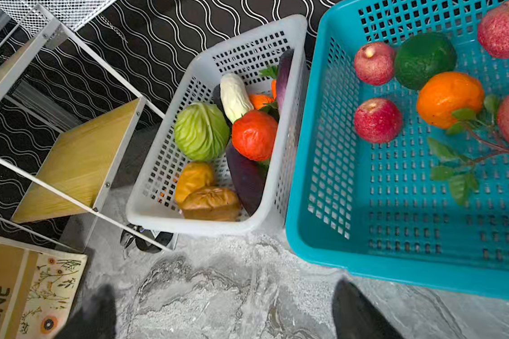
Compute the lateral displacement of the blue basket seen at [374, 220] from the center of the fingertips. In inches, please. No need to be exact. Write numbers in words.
right: seven inches
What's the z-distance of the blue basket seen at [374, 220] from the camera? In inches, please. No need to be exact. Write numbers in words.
fourteen inches
